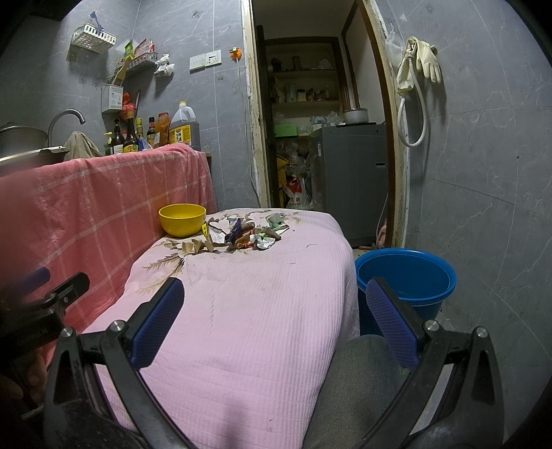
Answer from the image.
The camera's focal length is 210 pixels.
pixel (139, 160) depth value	44.8 cm.
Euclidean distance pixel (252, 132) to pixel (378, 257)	74.7 cm.
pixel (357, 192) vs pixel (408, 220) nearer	Pixel (408, 220).
